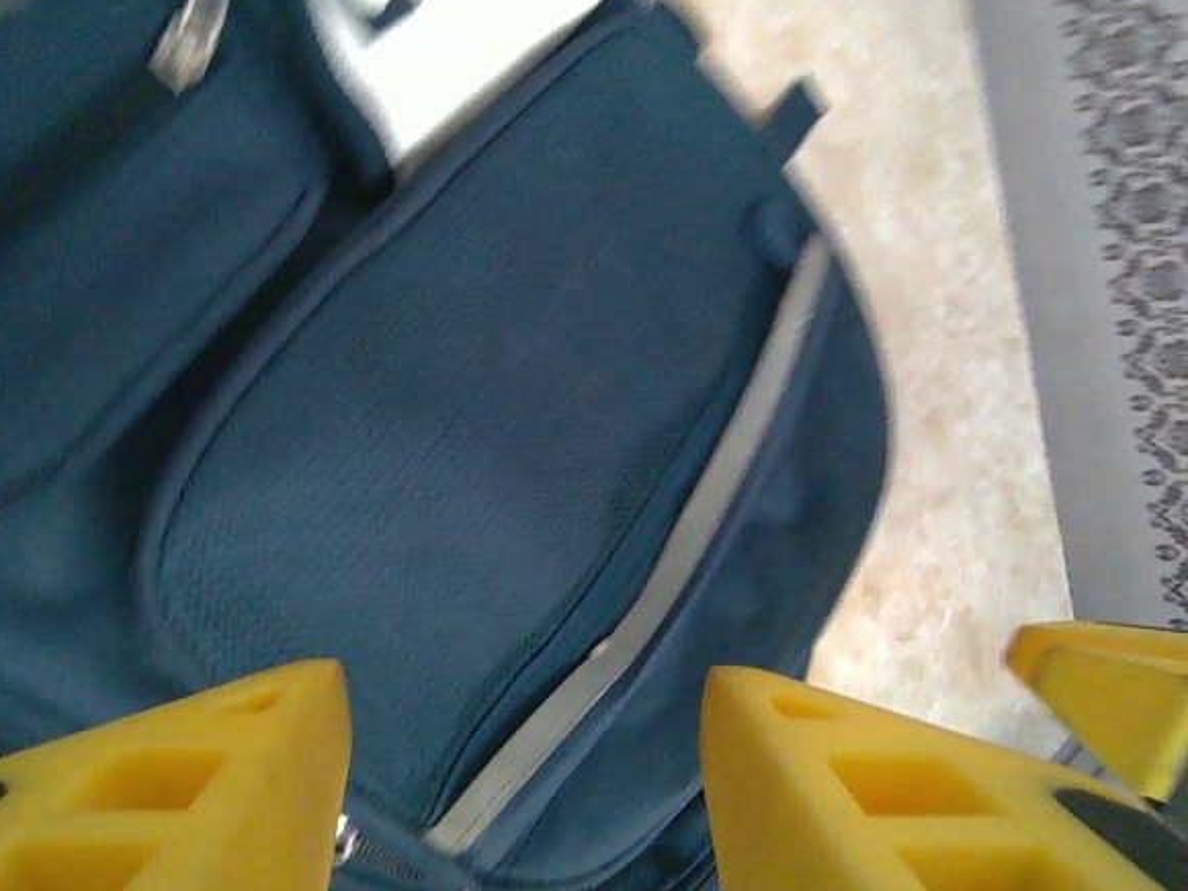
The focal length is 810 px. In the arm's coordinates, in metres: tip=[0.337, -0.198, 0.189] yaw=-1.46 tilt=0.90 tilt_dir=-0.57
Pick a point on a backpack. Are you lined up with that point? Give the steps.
Backpack: at (476, 398)
Where the gripper would land, going straight down: (246, 646)
Gap right in the picture ≈ 0.052 m
Gap up in the picture ≈ 0.059 m
Picture right, in the arm's axes = (cos(yaw), sin(yaw)) = (cos(-1.46), sin(-1.46)) = (0.111, -0.994)
Picture up, in the arm's axes = (-sin(yaw), cos(yaw)) = (0.994, 0.111)
Move = gap right × picture right + gap up × picture up = 0.052 × (0.111, -0.994) + 0.059 × (0.994, 0.111) = (0.064, -0.045) m
New position = tip + move = (0.337, -0.198) + (0.064, -0.045) = (0.401, -0.243) m
Length of the move = √(0.064² + (-0.045)²) = 0.078 m
Lined up (within 0.02 m)? 0.078 ≥ 0.02, so no
